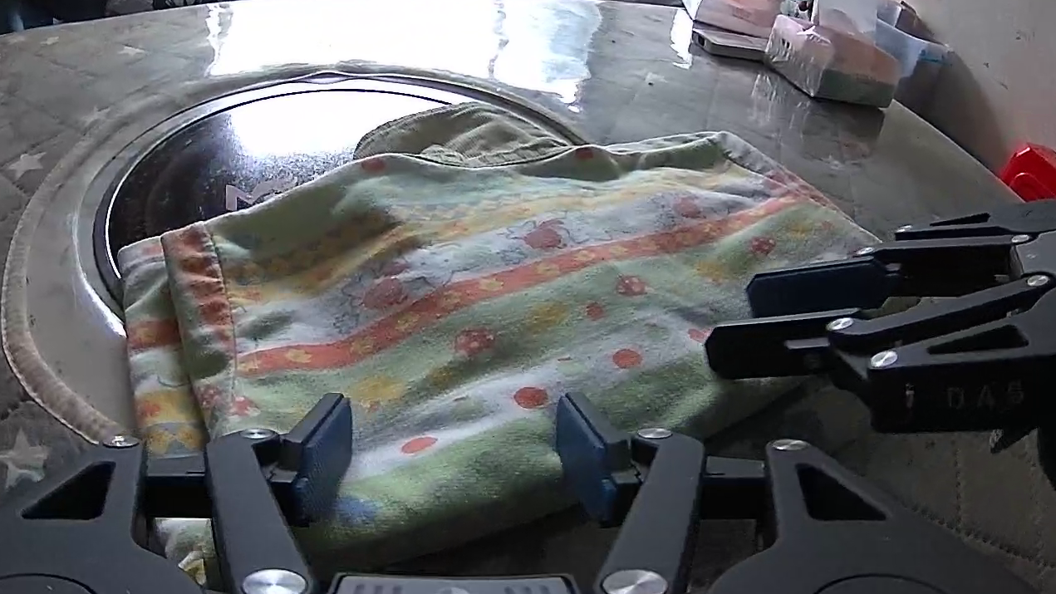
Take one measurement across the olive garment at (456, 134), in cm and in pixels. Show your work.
Physical span ≈ 9.5 cm
Opposite edges: (366, 134), (551, 134)
Span in pixels = 551 − 366 = 185 px
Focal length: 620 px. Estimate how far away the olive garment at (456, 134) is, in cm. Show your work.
Distance from the camera = focal length × physical span ÷ span in pixels = 620 × 9.5 ÷ 185 = 31.8 cm
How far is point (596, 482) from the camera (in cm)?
10.4
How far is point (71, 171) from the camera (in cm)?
27.5
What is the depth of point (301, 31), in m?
0.453
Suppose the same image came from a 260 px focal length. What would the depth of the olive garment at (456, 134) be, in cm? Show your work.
Distance from the camera = focal length × physical span ÷ span in pixels = 260 × 9.5 ÷ 185 = 13.4 cm
